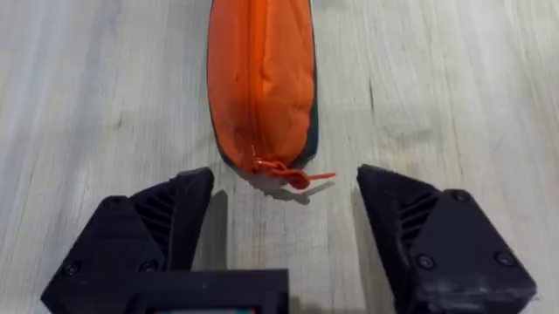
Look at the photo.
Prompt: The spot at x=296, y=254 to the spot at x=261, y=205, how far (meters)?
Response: ~0.043 m

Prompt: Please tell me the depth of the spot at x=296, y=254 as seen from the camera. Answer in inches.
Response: ~9.0 in

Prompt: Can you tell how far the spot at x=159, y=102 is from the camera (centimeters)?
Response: ~26.9 cm

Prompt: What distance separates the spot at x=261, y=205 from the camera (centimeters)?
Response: ~24.0 cm

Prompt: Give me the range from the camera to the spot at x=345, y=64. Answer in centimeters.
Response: ~28.1 cm

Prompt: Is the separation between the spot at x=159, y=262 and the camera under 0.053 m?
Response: no

